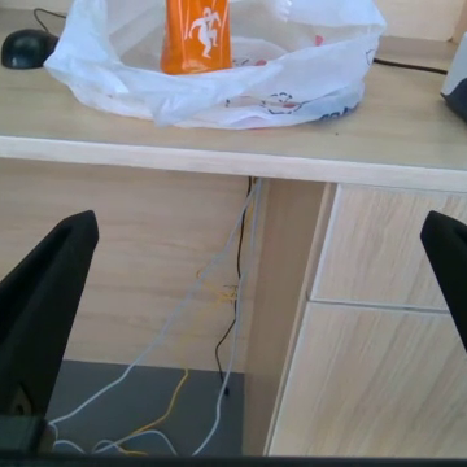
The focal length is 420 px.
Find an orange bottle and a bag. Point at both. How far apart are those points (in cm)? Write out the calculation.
Orange bottle: pixel (196, 43), depth ~ 36.9 cm
Bag: pixel (328, 59), depth ~ 36.2 cm
Gap in the image plane ~ 11.6 cm
Depth gap = 36.9 - 36.2 = 0.7 cm
Total distance = sqrt(gap in the image plane**2 + depth gap**2) = sqrt(11.6**2 + 0.7**2) = 11.6 cm
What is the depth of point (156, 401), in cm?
112.3
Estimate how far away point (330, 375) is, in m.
0.47
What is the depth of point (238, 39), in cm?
49.5
